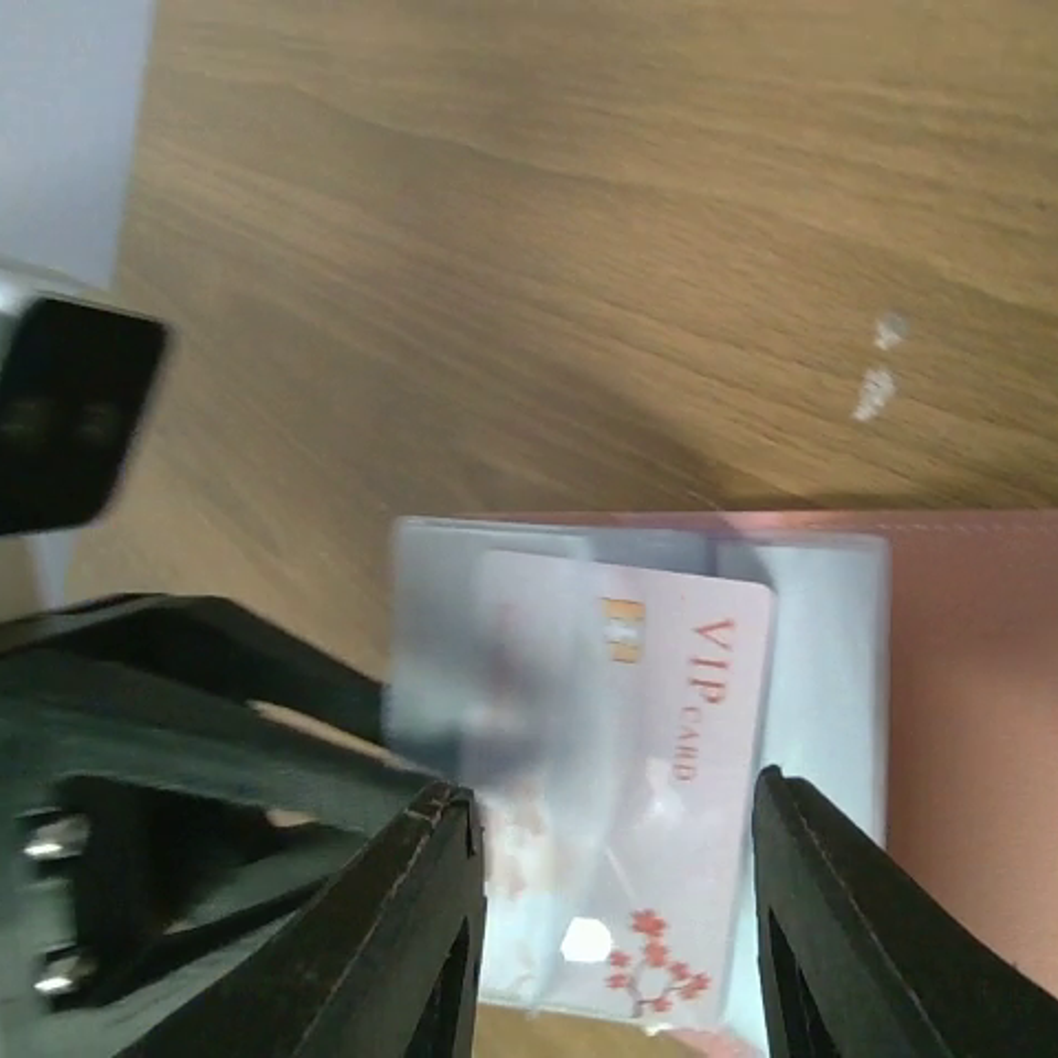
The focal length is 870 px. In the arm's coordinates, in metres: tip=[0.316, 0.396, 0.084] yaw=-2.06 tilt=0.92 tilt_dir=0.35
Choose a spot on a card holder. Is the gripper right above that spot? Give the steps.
Card holder: pixel (1010, 706)
Where the gripper would land: (870, 763)
Gap right in the image ~ 0.021 m
Gap up in the image ~ 0.010 m
Image right, in the arm's axes = (cos(yaw), sin(yaw)) = (cos(-2.06), sin(-2.06)) = (-0.470, -0.883)
Image up, in the arm's axes = (-sin(yaw), cos(yaw)) = (0.883, -0.470)
Move = gap right * image right + gap up * image up = 0.021 * (-0.470, -0.883) + 0.010 * (0.883, -0.470) = (-0.001, -0.023) m
Target = tip + move = (0.316, 0.396) + (-0.001, -0.023) = (0.315, 0.373) m
Length of the move = sqrt((-0.001)**2 + (-0.023)**2) = 0.023 m
Lined up (within 0.02 m)? 0.023 >= 0.02, so no
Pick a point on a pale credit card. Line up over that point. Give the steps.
Pale credit card: pixel (633, 816)
Where the gripper would land: (870, 763)
Gap right in the image ~ -0.040 m
Gap up in the image ~ -0.011 m
Image right, in the arm's axes = (cos(yaw), sin(yaw)) = (cos(-2.06), sin(-2.06)) = (-0.470, -0.883)
Image up, in the arm's axes = (-sin(yaw), cos(yaw)) = (0.883, -0.470)
Move = gap right * image right + gap up * image up = -0.040 * (-0.470, -0.883) + (-0.011) * (0.883, -0.470) = (0.009, 0.040) m
Target = tip + move = (0.316, 0.396) + (0.009, 0.040) = (0.325, 0.436) m
Length of the move = sqrt(0.009**2 + 0.040**2) = 0.041 m
Lined up already (within 0.02 m)? 0.041 >= 0.02, so no
